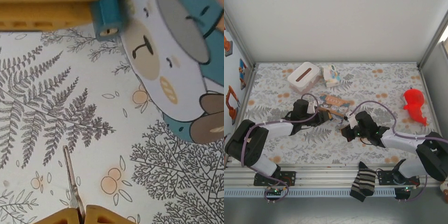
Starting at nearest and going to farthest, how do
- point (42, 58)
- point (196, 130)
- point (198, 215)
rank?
point (196, 130) → point (198, 215) → point (42, 58)

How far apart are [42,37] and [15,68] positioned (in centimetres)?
3.5

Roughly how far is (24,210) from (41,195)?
0.051 feet

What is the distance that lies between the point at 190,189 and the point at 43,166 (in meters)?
0.095

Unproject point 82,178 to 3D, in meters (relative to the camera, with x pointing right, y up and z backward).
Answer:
(-0.019, -0.043, -0.173)

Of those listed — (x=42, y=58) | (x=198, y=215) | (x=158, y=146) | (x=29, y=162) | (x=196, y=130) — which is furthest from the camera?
(x=42, y=58)

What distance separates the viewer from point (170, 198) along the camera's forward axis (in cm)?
15.4

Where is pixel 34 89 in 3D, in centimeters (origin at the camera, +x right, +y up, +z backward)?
(-6.1, 1.8, -21.3)

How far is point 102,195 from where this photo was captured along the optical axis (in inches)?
6.51

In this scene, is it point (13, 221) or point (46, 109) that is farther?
point (46, 109)

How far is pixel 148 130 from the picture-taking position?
0.173 m

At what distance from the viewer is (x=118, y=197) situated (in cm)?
16.2

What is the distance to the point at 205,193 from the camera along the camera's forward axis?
0.492 feet

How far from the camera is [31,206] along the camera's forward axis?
0.176m

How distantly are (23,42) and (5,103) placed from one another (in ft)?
0.194

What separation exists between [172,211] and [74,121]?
0.086 m

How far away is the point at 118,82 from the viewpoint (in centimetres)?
19.2

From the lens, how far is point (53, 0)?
0.337ft

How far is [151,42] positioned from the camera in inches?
3.96

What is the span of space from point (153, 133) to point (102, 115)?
0.120 ft

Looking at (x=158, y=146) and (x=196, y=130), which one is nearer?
(x=196, y=130)

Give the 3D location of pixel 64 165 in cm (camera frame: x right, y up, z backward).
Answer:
(-3.2, -3.6, -18.1)

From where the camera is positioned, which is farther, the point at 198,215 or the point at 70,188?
the point at 70,188
